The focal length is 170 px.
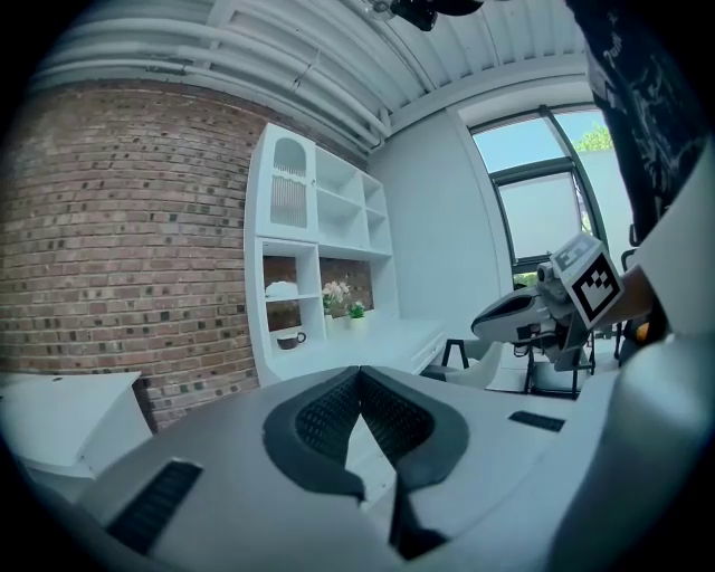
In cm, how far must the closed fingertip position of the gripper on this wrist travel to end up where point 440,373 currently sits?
68.4

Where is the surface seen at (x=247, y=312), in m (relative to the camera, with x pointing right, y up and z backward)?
(-0.587, -0.144, -0.800)

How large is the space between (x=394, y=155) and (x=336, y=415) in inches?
77.79

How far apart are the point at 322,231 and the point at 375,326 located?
747 millimetres

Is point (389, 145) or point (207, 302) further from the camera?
point (389, 145)

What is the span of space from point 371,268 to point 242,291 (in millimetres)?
996

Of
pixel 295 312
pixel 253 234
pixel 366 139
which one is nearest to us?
pixel 253 234

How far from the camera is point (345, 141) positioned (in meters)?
1.413

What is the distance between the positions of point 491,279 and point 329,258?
3.971ft

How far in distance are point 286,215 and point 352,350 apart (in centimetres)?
66.9

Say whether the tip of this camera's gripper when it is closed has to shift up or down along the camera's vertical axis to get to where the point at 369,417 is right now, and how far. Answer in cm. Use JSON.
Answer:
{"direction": "down", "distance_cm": 3.0}

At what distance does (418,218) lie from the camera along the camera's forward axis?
4.344ft

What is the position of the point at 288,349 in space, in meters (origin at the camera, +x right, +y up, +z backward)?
(-0.312, -0.289, -0.705)

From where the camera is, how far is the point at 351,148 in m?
1.519

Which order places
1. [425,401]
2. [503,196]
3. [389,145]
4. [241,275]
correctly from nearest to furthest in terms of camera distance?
[425,401], [241,275], [503,196], [389,145]

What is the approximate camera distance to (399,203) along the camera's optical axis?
142.2 centimetres

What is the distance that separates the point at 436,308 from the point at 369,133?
67.67 inches

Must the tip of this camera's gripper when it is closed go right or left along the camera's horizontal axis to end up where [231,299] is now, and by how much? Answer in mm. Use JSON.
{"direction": "left", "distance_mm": 654}

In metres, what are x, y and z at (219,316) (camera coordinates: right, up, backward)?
(-0.687, -0.156, -0.694)

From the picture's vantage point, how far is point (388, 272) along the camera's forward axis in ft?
4.411

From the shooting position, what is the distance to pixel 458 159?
1093mm

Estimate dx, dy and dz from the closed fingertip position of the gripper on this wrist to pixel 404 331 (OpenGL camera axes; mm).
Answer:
(264, -212, -825)

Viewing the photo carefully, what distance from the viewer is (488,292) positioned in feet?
3.435

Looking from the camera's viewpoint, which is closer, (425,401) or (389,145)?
(425,401)

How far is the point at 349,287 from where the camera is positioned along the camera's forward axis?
4.496 ft

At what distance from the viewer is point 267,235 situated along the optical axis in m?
0.615
